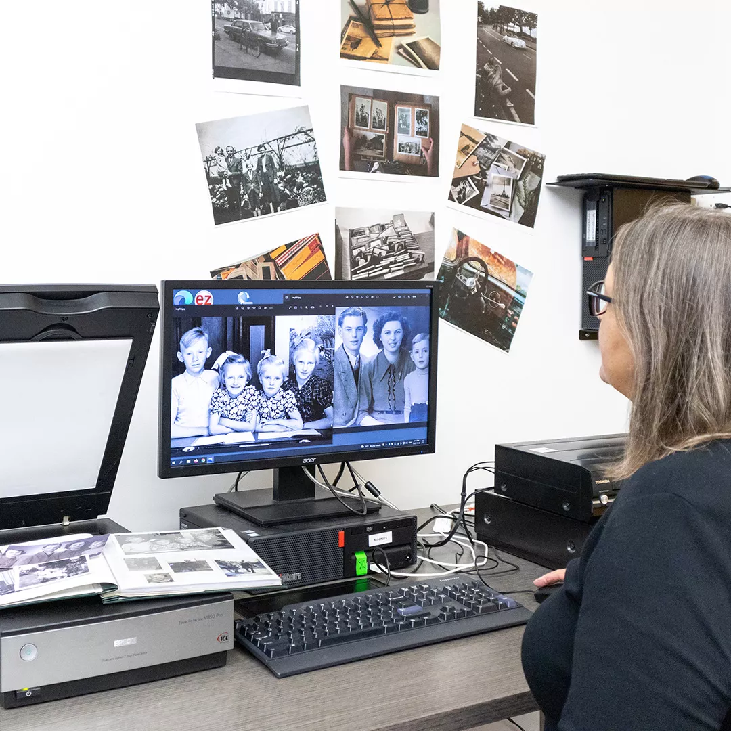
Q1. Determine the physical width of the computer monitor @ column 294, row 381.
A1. 46 centimetres

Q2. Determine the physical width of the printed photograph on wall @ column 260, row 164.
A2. 20 centimetres

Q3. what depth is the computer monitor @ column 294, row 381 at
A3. 217 centimetres

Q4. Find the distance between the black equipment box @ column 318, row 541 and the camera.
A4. 211 centimetres

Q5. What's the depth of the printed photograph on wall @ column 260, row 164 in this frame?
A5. 236 centimetres

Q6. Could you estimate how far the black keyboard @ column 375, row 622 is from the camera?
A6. 193 centimetres

